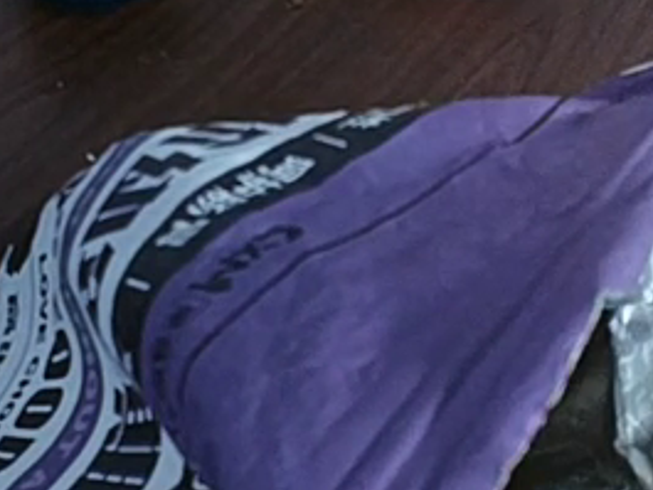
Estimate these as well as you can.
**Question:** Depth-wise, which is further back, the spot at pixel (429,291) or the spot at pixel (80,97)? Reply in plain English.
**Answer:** Looks like the spot at pixel (80,97).

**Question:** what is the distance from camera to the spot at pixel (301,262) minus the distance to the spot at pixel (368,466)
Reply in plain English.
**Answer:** About 3.5 centimetres further away.

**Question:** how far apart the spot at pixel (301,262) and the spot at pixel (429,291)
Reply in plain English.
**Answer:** Best guess: 2.1 centimetres.

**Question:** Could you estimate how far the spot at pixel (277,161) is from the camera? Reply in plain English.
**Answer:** I'd say 14.1 centimetres.

